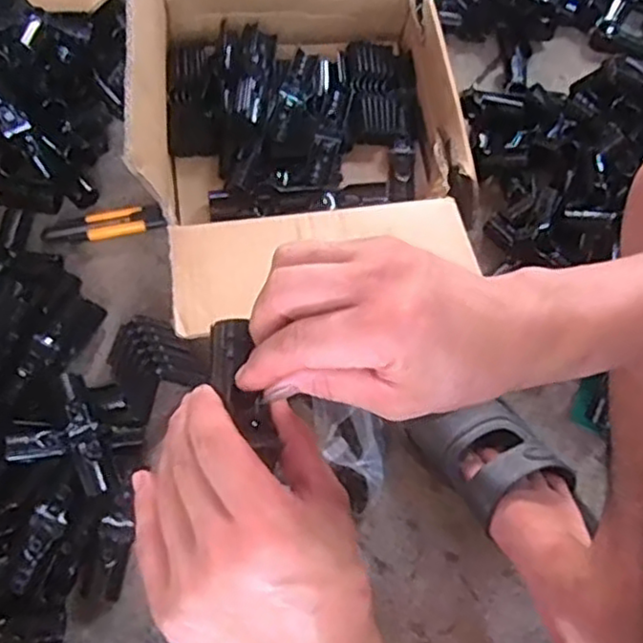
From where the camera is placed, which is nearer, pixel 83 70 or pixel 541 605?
pixel 541 605

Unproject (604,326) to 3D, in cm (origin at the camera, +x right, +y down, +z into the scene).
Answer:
(13.7, 0.2, 33.7)

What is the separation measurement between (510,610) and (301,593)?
46.6 cm

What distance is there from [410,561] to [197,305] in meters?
0.335

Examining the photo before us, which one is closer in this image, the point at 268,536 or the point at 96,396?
the point at 268,536

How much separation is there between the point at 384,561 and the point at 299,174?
433 millimetres

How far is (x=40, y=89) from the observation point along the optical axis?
826 millimetres

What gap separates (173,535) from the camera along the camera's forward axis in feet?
1.085

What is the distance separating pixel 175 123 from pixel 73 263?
8.08 inches

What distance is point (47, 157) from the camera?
843 millimetres

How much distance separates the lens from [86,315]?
2.577 feet

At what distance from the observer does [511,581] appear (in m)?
0.714

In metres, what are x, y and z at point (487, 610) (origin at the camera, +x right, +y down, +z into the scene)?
(0.164, 0.283, 0.703)

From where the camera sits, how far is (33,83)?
2.699 feet

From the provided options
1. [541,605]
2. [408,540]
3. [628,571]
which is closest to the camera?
[628,571]

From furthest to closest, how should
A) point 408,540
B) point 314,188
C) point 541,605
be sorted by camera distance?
point 314,188, point 408,540, point 541,605

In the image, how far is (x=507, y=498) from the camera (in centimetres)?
68.6

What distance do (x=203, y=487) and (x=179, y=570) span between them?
0.123 ft

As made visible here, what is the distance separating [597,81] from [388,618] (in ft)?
2.215

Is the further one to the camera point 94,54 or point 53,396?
point 94,54

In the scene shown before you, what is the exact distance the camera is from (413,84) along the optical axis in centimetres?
87.7

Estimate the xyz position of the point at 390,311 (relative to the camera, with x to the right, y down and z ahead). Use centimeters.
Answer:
(2.9, -0.4, 29.7)

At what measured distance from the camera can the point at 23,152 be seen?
32.17 inches
